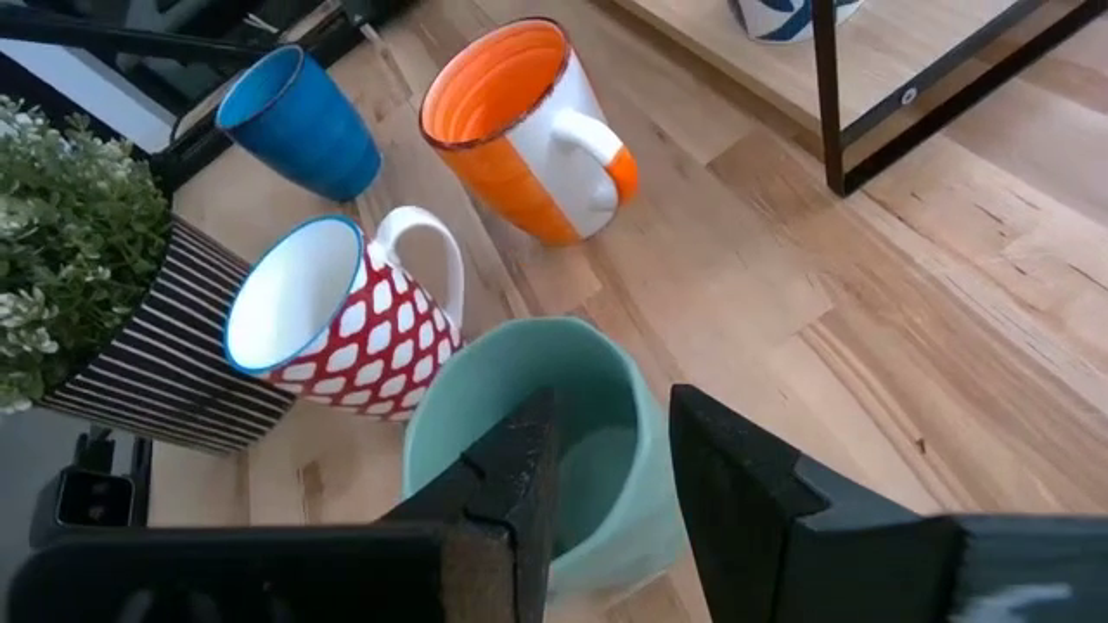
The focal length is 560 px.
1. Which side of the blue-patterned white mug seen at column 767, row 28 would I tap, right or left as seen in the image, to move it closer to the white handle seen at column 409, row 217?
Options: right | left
right
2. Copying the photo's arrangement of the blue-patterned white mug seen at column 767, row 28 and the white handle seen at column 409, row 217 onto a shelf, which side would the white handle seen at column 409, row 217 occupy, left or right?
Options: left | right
left
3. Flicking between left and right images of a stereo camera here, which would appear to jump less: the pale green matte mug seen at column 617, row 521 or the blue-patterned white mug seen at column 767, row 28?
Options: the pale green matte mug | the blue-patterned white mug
the blue-patterned white mug
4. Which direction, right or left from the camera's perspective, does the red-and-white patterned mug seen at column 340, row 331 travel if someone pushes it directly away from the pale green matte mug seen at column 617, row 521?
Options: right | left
left
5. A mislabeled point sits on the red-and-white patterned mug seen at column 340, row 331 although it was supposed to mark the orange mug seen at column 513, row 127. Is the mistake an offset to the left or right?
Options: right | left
left
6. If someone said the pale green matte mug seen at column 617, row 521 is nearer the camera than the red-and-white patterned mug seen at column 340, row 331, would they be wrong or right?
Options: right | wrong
right
